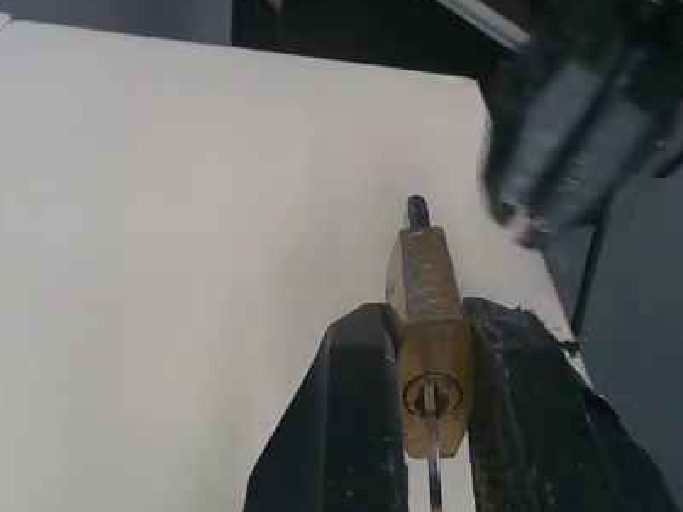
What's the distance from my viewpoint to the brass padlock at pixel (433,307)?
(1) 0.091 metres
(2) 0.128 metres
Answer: (1) 0.091 metres
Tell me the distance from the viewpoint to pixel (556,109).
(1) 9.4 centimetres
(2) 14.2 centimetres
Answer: (2) 14.2 centimetres
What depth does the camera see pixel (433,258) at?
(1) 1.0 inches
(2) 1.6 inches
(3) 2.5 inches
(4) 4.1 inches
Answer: (4) 4.1 inches
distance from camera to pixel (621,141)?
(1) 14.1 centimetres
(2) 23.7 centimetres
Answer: (1) 14.1 centimetres
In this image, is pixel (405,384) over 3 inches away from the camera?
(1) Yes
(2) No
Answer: (1) Yes
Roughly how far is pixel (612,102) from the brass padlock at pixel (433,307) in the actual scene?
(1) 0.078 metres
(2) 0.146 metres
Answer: (1) 0.078 metres
